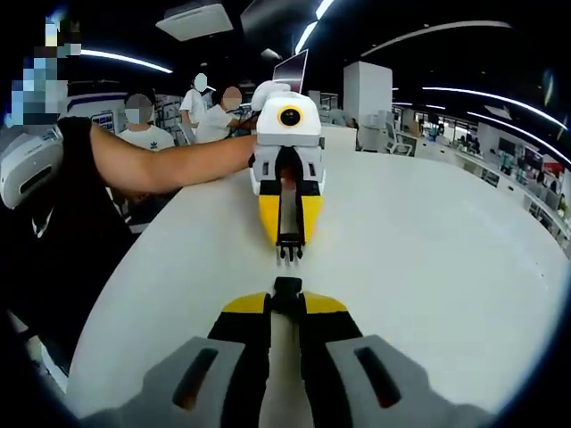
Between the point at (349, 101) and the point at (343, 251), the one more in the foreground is the point at (343, 251).
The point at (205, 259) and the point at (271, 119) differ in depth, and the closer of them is the point at (205, 259).
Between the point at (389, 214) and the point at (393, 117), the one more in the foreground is the point at (389, 214).
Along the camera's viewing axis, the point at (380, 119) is 339.5 cm out.
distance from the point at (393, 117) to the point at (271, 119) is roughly 421.1 cm
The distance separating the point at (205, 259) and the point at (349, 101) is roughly 562.3 cm.
